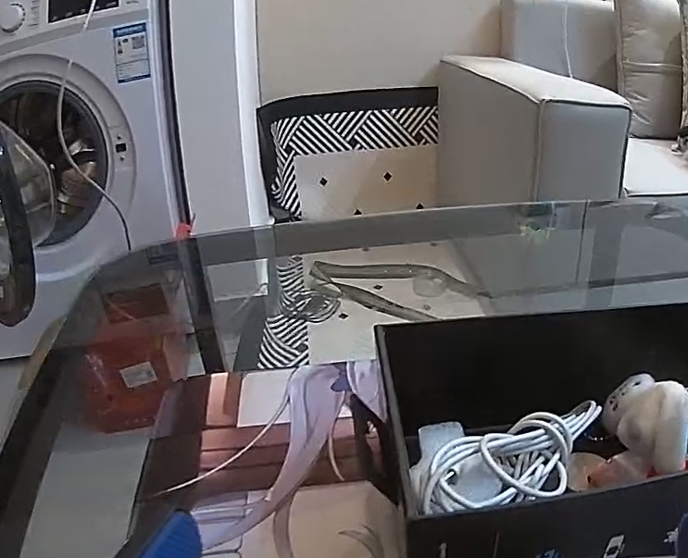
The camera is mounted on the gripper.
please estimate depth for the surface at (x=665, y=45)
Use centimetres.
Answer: 126.8 centimetres
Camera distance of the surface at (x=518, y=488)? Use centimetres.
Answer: 21.0 centimetres
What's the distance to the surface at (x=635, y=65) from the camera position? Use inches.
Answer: 52.3 inches
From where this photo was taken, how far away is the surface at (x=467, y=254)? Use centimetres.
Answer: 56.4 centimetres
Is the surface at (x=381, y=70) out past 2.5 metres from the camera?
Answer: no
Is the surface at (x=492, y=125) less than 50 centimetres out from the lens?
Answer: no
